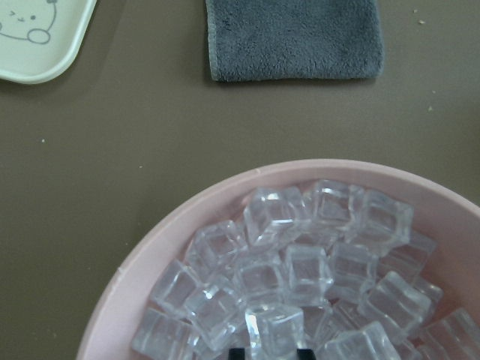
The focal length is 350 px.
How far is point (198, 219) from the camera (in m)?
0.156
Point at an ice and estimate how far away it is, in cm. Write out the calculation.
Position in the image: (274, 324)
Edges: (249, 334), (303, 330)
Size in the image = √((303 - 249)² + (334 - 330)²) = 54 px
Real size ≈ 2.6 cm
Distance = focal length × real size / size in the image = 350 × 2.6 / 54 = 16.9 cm
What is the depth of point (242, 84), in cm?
25.7
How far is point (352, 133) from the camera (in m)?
0.247
